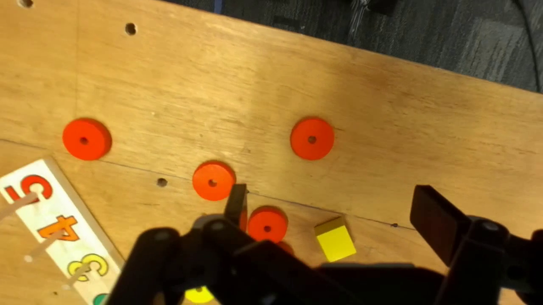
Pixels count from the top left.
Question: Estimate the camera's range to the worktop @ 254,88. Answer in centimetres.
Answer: Roughly 25.5 cm.

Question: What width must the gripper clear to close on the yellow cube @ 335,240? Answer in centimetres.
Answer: Roughly 2.9 cm.

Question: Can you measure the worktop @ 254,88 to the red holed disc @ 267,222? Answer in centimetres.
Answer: Roughly 12.0 cm.

